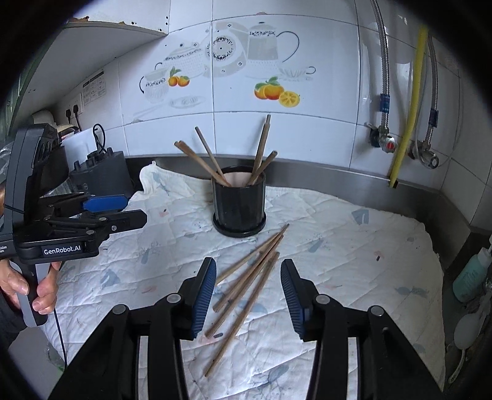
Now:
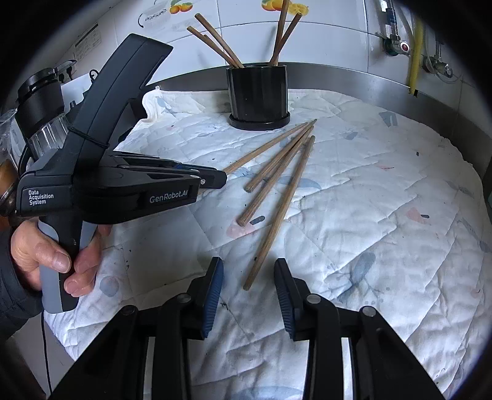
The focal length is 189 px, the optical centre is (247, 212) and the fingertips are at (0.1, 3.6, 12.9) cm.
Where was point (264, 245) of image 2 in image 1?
[220, 352]
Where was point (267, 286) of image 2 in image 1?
[217, 376]
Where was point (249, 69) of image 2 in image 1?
[229, 188]
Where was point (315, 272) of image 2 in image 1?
[247, 372]
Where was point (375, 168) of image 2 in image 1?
[323, 288]
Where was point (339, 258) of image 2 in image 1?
[264, 366]
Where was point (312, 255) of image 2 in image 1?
[247, 362]
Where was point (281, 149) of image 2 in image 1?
[248, 267]
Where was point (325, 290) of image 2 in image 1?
[250, 382]
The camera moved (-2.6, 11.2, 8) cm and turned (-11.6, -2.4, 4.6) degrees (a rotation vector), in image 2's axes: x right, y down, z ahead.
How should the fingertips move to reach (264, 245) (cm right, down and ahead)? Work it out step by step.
In image 1: (220, 352)
Lens distortion: too large to triangulate
Depth by eye ~ 13.7 cm
Right of the camera = (x - centre x) * depth / focal length = (264 - 247) * 13.7 / 189 = 1.2 cm
Down from the camera = (y - centre y) * depth / focal length = (245 - 212) * 13.7 / 189 = 2.4 cm
From the fingertips = (right, down, depth) - fingertips = (1.2, 2.4, 13.7) - (0.1, 3.6, 12.9) = (1.1, -1.2, 0.8) cm
Between the fingers? maybe
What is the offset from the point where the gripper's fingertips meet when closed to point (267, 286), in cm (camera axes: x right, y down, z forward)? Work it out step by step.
In image 1: (217, 376)
Lens distortion: too large to triangulate
Depth by eye ~ 11.6 cm
Right of the camera ~ 1.3 cm
Down from the camera ~ 4.8 cm
From the fingertips = (right, down, depth) - fingertips = (1.3, 4.8, 11.6) - (0.1, 3.6, 12.9) = (1.2, 1.2, -1.3) cm
Between the fingers? yes
